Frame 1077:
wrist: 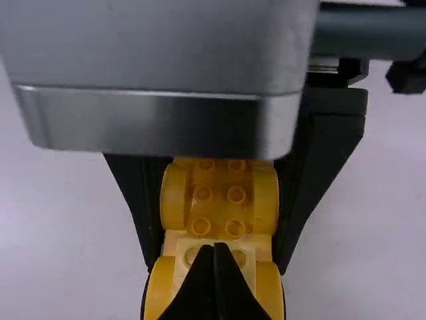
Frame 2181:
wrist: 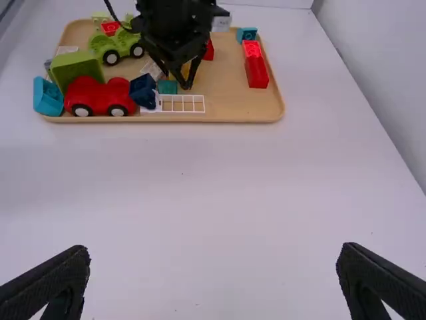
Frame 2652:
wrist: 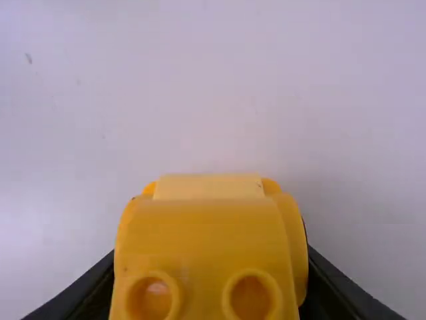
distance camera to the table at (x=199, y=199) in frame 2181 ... 33 cm
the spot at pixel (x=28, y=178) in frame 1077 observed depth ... 16 cm
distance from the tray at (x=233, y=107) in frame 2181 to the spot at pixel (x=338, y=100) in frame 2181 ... 20 cm
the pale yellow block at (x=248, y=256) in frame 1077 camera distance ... 10 cm
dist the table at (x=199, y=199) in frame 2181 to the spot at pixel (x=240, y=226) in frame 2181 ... 6 cm
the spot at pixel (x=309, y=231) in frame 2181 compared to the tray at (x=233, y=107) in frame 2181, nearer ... The spot at pixel (x=309, y=231) in frame 2181
